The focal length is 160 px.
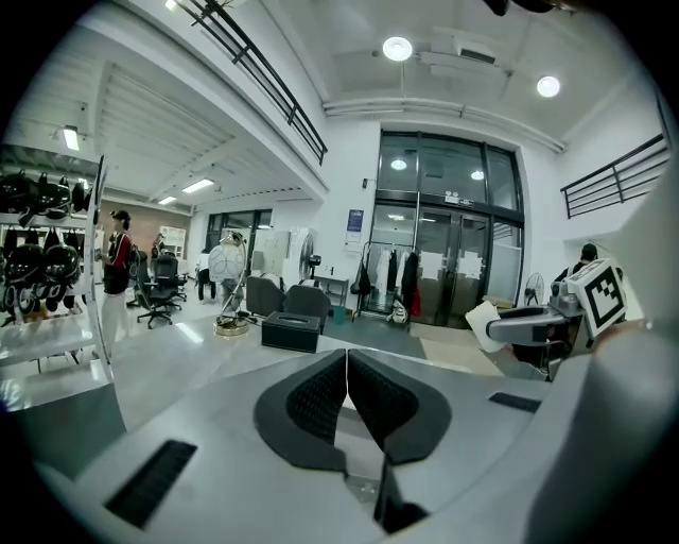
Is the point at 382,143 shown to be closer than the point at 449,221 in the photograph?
No

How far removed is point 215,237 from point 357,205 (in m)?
4.180

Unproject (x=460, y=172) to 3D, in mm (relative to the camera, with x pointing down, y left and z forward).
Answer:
(-2196, -2607, 2707)

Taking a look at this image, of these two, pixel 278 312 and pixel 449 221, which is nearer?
pixel 278 312

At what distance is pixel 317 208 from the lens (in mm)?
3246

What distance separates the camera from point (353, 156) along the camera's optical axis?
119.25 inches

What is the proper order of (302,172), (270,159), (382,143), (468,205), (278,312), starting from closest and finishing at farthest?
1. (278,312)
2. (270,159)
3. (302,172)
4. (468,205)
5. (382,143)

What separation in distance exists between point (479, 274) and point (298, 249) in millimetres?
3663

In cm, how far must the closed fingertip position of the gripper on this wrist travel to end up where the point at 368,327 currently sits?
271.4

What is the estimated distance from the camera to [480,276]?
2.665 meters

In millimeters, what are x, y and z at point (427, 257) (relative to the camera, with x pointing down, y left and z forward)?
(-297, -1697, 2986)

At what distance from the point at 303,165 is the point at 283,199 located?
1.346 metres

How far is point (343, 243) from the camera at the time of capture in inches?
122.75

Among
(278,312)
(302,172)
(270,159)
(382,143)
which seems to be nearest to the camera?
(278,312)

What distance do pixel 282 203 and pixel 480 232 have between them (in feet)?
14.328

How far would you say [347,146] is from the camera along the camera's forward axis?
10.006ft

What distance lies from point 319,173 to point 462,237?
3026 mm

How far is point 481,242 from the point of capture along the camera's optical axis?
2640mm

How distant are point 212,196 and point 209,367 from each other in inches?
198.54

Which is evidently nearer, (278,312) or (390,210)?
(278,312)

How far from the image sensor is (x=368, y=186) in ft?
9.789

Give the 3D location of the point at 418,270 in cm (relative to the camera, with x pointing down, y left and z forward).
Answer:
(-4.1, -153.1, 304.0)

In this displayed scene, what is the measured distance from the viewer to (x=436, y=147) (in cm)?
282.3

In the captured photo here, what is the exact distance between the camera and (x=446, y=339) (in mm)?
2305

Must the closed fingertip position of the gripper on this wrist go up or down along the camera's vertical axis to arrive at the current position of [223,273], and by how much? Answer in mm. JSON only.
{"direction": "up", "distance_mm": 50}

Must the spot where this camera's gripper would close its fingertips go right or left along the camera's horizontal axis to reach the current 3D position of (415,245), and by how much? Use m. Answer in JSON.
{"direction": "right", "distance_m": 1.441}

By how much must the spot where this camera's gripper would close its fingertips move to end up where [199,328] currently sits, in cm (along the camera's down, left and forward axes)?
(17.6, 58.5, 39.5)
